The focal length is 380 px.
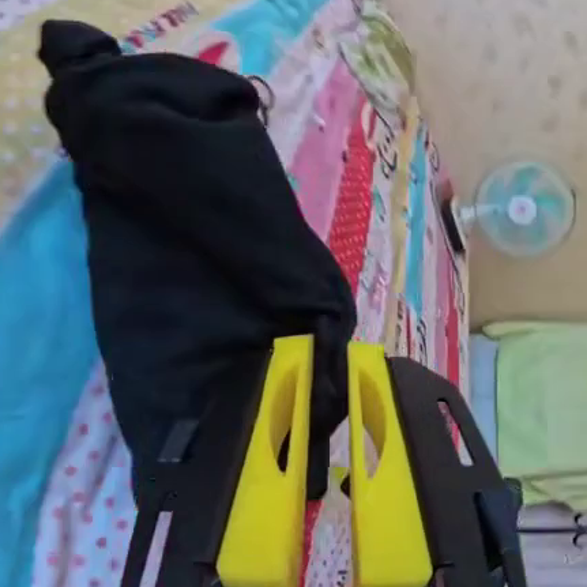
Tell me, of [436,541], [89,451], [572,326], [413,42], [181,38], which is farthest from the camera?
[572,326]

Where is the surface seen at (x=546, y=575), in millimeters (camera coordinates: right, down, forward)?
(1204, 1325, 1249)

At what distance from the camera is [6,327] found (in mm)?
180

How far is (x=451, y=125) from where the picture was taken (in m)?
1.149

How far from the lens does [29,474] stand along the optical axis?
6.63 inches

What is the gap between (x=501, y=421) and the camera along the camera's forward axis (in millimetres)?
1526

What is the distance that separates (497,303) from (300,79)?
1.581 metres

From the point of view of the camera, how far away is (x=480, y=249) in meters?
1.506

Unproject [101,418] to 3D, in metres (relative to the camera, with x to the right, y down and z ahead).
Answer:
(-0.121, 0.073, 0.215)

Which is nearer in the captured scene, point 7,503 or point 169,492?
point 169,492

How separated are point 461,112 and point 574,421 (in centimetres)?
139.0

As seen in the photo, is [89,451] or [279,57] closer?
[89,451]

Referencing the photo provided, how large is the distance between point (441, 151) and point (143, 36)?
1.164 m

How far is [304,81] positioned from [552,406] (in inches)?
66.64

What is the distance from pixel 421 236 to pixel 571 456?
1.290m

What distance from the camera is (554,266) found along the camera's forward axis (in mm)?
1447

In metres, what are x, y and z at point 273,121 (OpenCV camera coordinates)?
(-0.028, -0.208, 0.448)

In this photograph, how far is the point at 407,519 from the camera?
0.209ft

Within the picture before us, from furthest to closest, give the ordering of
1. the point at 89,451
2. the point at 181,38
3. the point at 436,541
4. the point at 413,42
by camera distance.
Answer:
the point at 413,42
the point at 181,38
the point at 89,451
the point at 436,541

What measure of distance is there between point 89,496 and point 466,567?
0.720 ft

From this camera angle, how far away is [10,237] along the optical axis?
189mm

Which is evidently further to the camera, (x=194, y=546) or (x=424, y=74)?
(x=424, y=74)

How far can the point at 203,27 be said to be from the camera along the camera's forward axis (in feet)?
1.184
